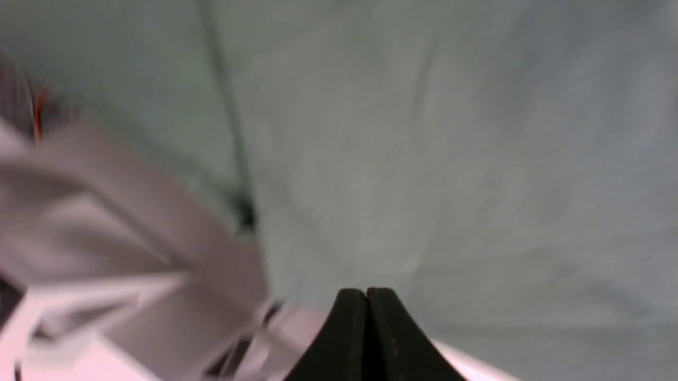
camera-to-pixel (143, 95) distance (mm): 309
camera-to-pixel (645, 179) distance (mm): 241
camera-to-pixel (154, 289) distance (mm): 443
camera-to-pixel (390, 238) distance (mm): 312
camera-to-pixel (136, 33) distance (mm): 290
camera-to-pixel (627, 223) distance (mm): 248
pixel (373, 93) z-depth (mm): 268
